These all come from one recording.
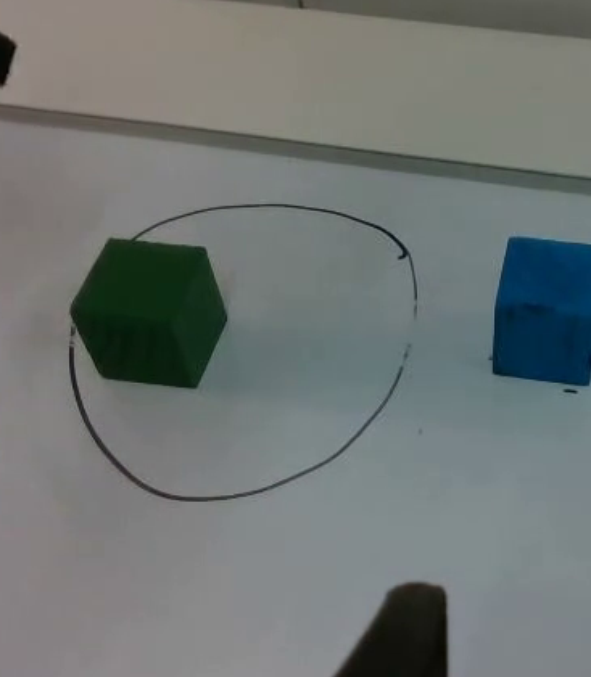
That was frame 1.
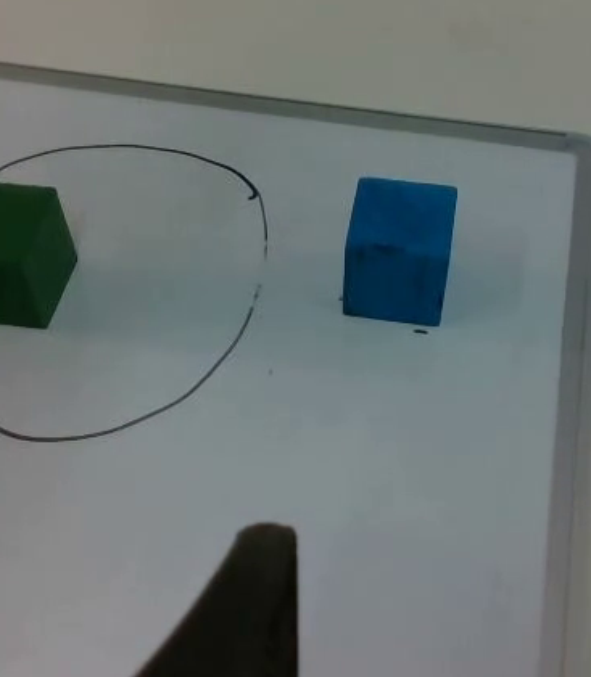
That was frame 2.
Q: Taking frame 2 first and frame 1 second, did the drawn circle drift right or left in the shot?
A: right
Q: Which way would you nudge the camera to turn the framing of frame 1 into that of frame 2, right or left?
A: right
